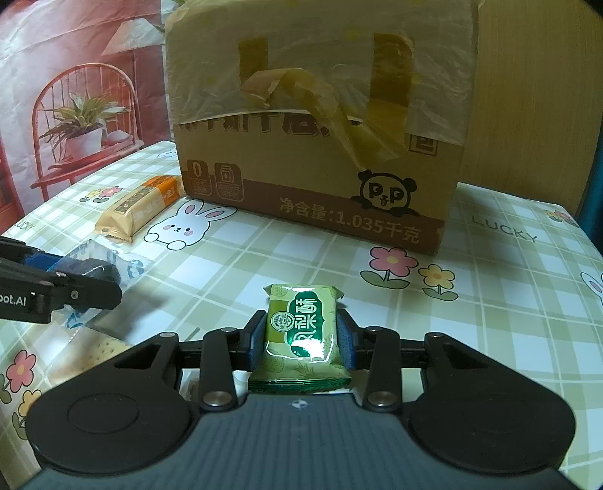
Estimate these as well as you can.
[request] Compute the depth of the surface at (247, 36) in camera coordinates.
1) 18.1 cm 2) 10.8 cm
[reply] 1
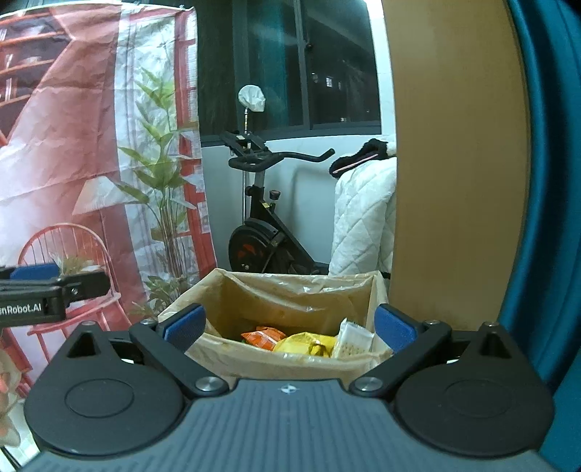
[request] Compute the depth of the surface at (272, 192) in camera coordinates.
1) 59.0 cm 2) 128.8 cm
[reply] 2
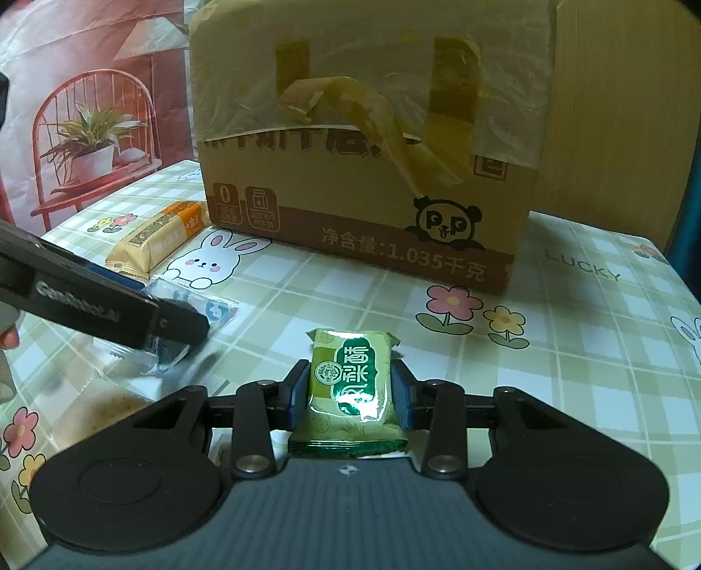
[request] Compute the depth of the surface at (154, 205) in camera coordinates.
1) 39.5 cm 2) 82.0 cm 3) 19.0 cm
[reply] 1
